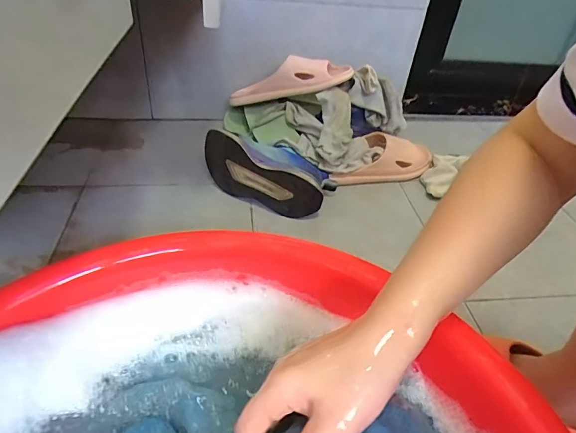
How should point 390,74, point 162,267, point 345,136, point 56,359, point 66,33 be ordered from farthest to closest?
point 390,74 > point 345,136 > point 66,33 > point 162,267 > point 56,359

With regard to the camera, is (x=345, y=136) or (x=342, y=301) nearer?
(x=342, y=301)

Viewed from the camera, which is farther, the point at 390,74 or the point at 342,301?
the point at 390,74

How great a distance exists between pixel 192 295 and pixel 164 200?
1.194 feet

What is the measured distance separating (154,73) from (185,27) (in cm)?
17.4

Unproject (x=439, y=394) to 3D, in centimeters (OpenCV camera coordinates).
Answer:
(13.0, 15.3, 33.9)

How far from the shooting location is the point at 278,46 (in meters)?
0.911

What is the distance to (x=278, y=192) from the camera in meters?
0.660

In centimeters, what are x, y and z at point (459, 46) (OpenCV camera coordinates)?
(45.8, -45.6, 105.8)

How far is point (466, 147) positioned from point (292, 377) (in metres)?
0.944

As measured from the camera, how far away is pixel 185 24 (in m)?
0.623

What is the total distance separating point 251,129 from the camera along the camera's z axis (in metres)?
0.833

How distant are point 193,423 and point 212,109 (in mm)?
808

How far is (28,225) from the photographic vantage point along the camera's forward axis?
2.194ft

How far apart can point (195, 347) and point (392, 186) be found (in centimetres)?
54.1

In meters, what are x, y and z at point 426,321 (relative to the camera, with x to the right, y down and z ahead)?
(0.091, 0.068, 0.259)

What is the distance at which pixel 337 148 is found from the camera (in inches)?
29.72

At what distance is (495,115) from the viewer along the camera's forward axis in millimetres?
1024

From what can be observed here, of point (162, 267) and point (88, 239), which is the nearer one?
point (162, 267)

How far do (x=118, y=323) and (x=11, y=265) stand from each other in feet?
1.108

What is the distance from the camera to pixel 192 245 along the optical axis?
1.309ft

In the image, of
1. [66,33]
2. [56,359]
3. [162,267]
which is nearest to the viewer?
[56,359]

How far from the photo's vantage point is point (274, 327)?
378 millimetres
